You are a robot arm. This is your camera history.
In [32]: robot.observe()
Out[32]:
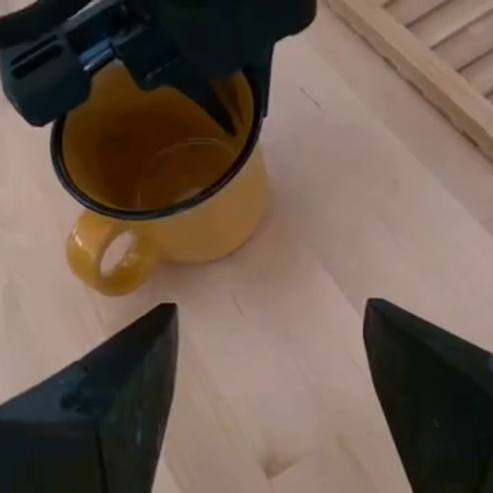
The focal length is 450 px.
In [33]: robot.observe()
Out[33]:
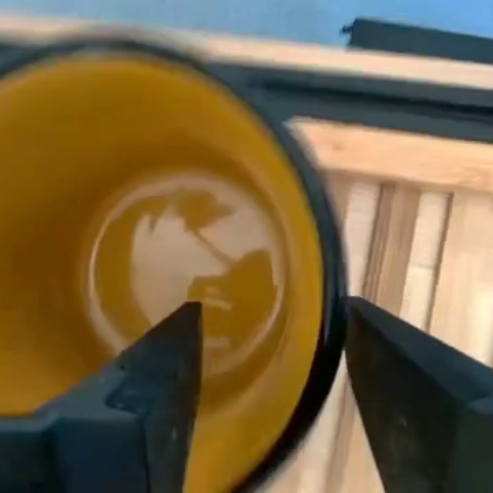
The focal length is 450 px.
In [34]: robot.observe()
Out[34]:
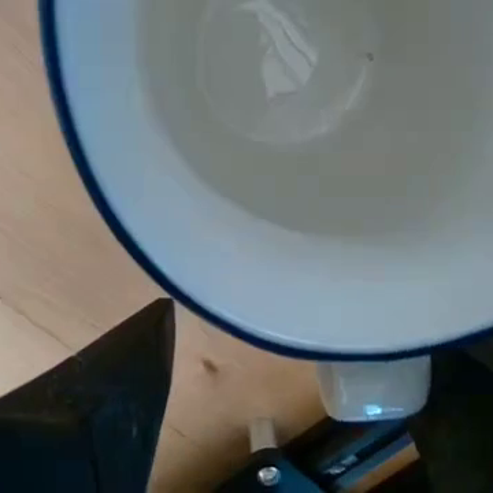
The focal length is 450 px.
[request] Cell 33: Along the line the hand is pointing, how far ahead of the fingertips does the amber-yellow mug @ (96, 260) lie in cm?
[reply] Around 6.0 cm forward.
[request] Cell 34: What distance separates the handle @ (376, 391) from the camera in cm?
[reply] Roughly 7.3 cm.
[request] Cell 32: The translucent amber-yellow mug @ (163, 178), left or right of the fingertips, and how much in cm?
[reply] 5.9 cm to the left to line up with the translucent amber-yellow mug @ (163, 178).
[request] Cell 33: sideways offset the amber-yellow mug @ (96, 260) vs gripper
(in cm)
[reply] That's 6.2 cm to the left.
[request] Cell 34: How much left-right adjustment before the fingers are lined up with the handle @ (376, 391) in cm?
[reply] Should be 1.3 cm to the right.
